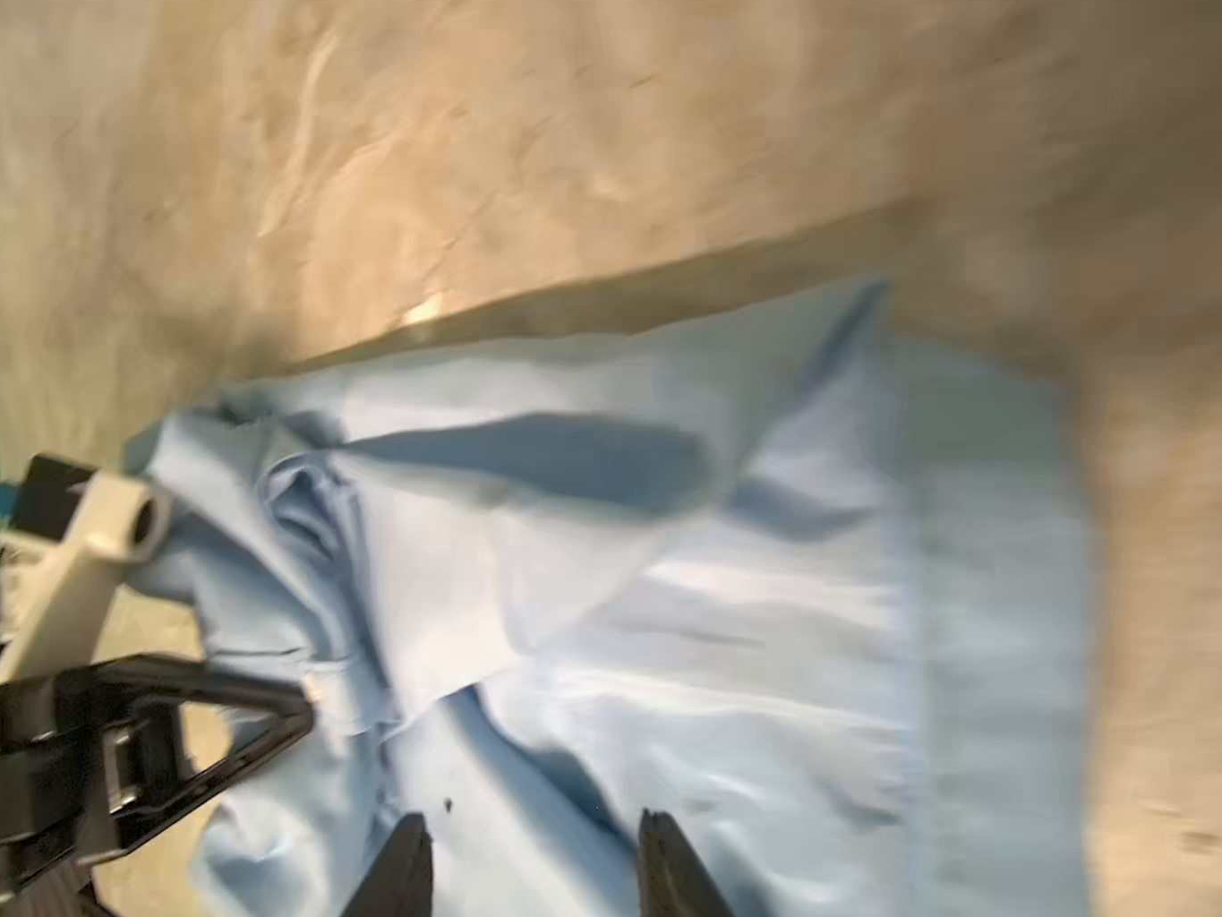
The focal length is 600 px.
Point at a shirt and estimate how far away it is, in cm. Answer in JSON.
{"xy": [720, 623], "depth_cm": 16.5}
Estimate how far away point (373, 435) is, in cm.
22.0
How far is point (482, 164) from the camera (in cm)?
20.4
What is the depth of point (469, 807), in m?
0.228
